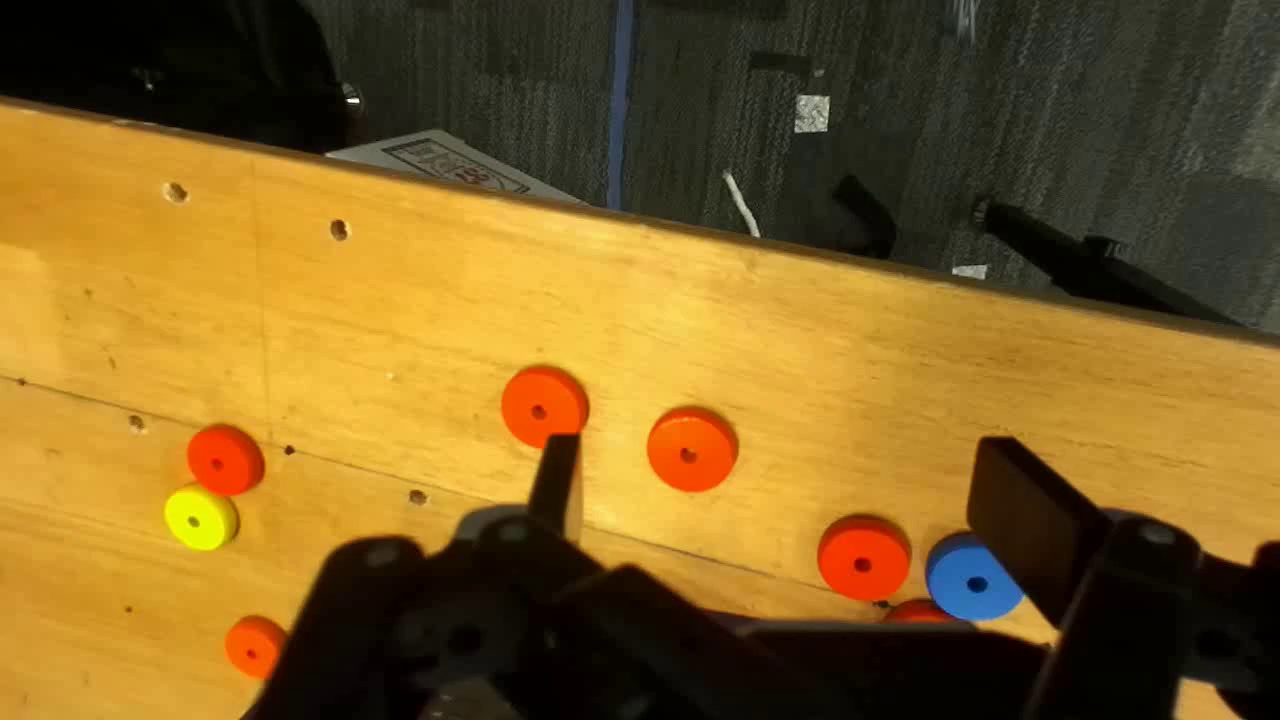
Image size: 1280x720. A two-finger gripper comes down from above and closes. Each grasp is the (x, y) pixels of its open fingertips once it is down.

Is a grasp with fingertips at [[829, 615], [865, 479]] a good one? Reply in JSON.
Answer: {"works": true}

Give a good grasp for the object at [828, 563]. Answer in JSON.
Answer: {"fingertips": [[857, 482], [866, 621]]}

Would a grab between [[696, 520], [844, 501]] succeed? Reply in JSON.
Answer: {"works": false, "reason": "misses"}

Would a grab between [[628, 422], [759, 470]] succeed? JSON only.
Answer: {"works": true}

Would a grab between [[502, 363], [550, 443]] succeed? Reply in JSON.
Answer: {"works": true}

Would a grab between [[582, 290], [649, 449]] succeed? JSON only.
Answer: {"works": false, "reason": "misses"}

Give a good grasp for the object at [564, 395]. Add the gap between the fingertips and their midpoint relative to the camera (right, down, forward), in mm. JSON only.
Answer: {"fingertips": [[515, 357], [562, 438]], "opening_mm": 42, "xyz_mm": [-46, 15, 324]}

